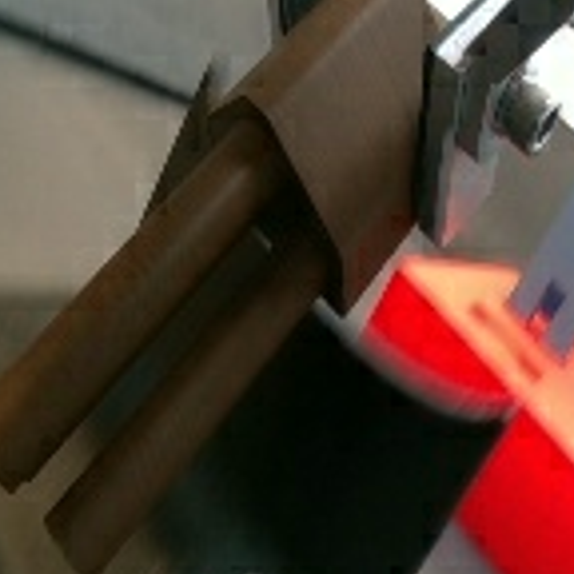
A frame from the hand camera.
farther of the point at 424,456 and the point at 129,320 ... the point at 424,456
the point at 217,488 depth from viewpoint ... 17.8 cm
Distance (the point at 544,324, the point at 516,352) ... 6.4 cm
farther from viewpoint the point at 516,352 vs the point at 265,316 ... the point at 516,352
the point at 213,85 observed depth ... 19.3 cm
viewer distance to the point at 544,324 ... 34.4 cm
